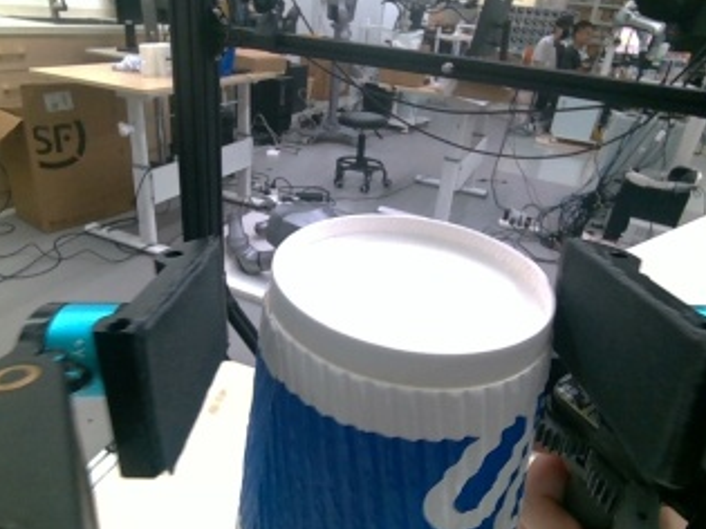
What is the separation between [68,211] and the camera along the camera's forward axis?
226.4 cm

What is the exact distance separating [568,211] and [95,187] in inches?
99.71

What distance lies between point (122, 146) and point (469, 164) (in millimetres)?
1965

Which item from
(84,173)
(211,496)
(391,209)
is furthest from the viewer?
(391,209)

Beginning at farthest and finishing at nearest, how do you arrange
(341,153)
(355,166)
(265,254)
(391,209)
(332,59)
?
(341,153)
(355,166)
(391,209)
(265,254)
(332,59)

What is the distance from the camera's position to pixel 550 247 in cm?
269.5

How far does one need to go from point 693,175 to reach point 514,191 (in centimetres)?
109.9

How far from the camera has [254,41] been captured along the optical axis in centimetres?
102.6

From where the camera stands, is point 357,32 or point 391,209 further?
point 357,32

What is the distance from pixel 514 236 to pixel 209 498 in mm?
2549

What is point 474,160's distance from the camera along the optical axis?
10.066ft

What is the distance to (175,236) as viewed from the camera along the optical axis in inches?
90.40

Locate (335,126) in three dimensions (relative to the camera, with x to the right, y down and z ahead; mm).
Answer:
(-155, -1177, 4152)

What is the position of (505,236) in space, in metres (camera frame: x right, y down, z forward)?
(0.851, -0.157, 2.735)

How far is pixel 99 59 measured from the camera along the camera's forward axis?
250.2cm

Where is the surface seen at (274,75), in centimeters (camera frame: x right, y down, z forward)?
(-39.0, -93.9, 240.1)

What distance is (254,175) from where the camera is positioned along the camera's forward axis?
10.191 ft

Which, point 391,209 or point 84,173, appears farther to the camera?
point 391,209

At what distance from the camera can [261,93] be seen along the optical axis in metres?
3.786

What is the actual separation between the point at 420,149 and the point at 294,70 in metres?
1.246

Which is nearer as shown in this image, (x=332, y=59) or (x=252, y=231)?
(x=332, y=59)

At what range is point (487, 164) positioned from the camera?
350.4cm

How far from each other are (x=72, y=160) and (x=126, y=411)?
2.509 meters
